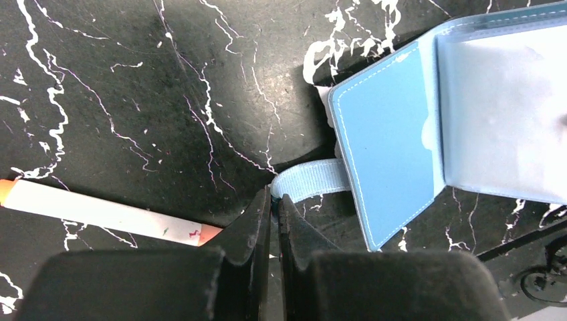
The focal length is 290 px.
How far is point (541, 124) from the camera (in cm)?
13.8
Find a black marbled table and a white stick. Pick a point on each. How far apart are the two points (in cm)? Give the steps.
Black marbled table: pixel (134, 100), depth ~ 12.9 cm
White stick: pixel (101, 212), depth ~ 14.1 cm
Difference across the image ~ 5.7 cm
Depth difference = 14.1 - 12.9 = 1.2 cm
Straight-line distance = sqrt(difference across the image**2 + depth difference**2) = sqrt(5.7**2 + 1.2**2) = 5.8 cm
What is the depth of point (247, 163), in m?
0.157
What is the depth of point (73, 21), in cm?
11.1
